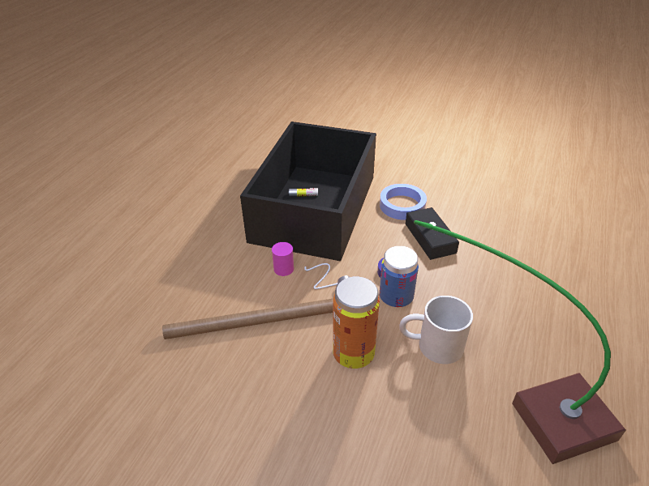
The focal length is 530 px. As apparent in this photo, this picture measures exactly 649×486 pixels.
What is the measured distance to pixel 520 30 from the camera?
198.0cm

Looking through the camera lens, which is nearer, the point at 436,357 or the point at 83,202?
the point at 436,357

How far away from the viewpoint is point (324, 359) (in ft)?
2.86

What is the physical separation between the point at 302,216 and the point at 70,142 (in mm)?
768

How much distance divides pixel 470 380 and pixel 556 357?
0.15m

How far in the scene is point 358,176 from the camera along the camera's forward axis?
1068 mm

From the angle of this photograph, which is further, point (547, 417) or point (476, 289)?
point (476, 289)

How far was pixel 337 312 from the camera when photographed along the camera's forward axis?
78.2 cm

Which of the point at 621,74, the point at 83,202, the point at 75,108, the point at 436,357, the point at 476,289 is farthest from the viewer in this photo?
the point at 621,74

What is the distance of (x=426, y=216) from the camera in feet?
3.59

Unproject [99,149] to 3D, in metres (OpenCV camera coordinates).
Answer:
(-0.578, -0.241, 1.367)

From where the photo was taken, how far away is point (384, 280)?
92.6 cm

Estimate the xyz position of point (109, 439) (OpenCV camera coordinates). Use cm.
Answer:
(-31.0, 28.4, 76.9)

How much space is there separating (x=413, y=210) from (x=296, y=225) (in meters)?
0.27

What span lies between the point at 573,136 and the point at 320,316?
906 millimetres

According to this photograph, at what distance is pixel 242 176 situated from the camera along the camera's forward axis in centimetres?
127.1

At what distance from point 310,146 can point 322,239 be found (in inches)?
12.31

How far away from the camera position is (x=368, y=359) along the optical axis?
2.780ft

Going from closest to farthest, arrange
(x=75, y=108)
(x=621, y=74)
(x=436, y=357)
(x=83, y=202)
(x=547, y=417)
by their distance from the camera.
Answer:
(x=547, y=417) → (x=436, y=357) → (x=83, y=202) → (x=75, y=108) → (x=621, y=74)

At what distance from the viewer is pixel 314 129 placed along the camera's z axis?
1210mm

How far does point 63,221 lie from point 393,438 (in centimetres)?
83.0

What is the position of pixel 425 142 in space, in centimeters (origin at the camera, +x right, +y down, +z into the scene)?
(26.2, -26.0, 138.0)

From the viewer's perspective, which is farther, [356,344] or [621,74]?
[621,74]
